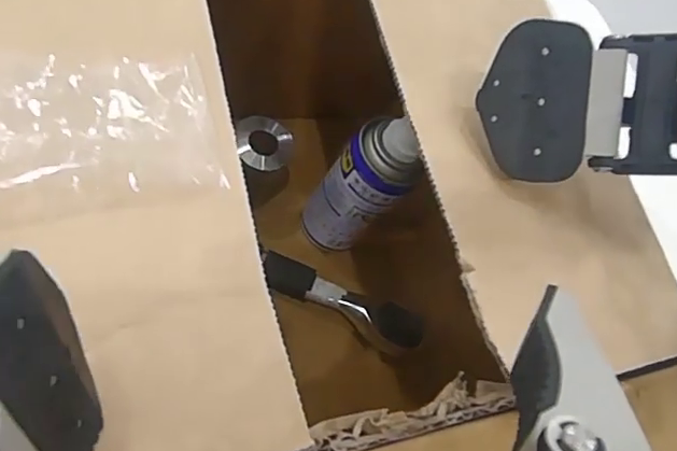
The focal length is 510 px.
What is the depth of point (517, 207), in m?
0.190
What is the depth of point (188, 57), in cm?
17.3
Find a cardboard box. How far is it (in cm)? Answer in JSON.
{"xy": [41, 62], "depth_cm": 15.7}
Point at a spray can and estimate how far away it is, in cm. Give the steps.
Position in the image: (377, 169)
Opposite edges: (338, 159), (388, 209)
Apparent size = √((388 - 338)² + (209 - 159)²) = 71 px
Physical size ≈ 3.9 cm
Depth = focal length × physical size / apparent size = 510 × 3.9 / 71 = 28.0 cm
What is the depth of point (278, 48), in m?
0.311
